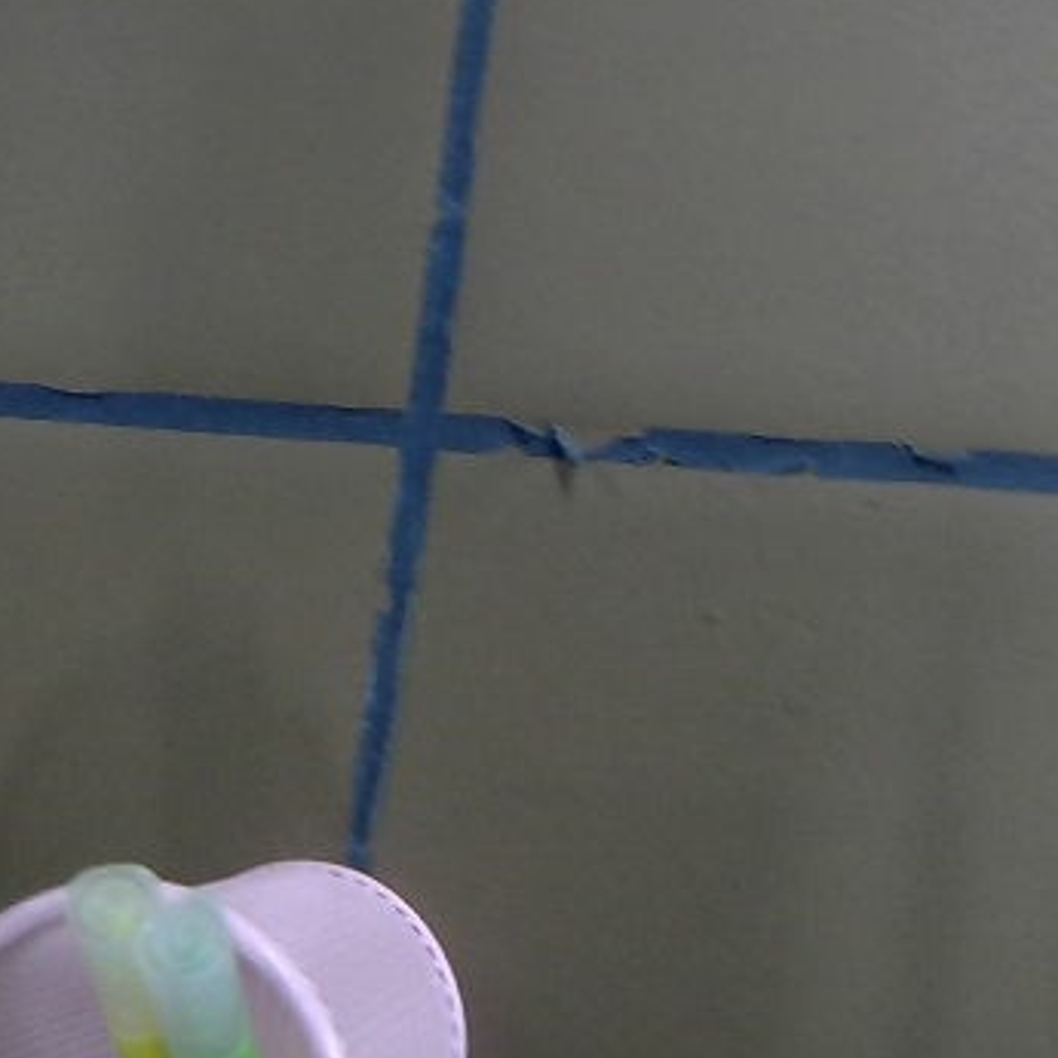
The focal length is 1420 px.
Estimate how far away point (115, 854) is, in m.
0.356
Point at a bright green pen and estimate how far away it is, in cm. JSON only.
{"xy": [188, 964], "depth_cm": 23.3}
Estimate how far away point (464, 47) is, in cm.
39.7
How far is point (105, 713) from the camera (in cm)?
36.5
